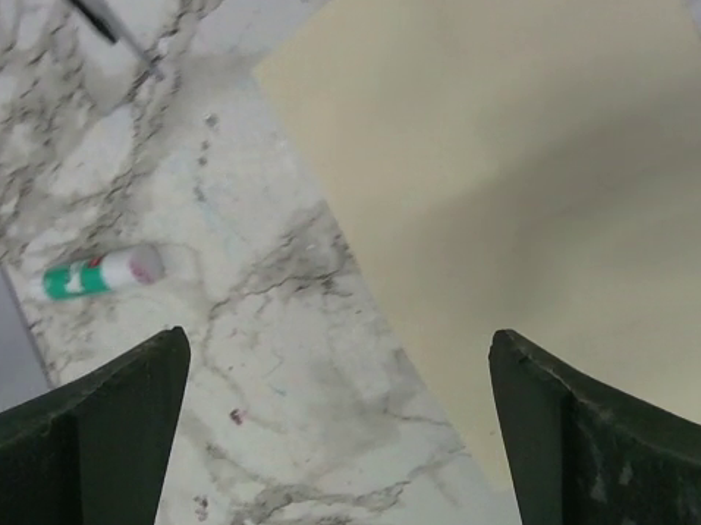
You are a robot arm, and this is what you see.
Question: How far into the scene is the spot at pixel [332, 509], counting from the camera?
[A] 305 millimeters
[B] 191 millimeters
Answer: A

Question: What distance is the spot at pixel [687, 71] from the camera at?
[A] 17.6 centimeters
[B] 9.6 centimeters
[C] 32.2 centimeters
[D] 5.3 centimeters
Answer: A

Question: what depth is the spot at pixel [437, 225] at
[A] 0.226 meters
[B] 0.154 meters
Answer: A

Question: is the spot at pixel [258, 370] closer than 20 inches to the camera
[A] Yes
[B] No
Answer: A

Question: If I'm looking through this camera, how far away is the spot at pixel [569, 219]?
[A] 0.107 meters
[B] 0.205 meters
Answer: B

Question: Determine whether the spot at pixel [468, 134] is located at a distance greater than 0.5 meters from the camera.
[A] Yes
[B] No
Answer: B

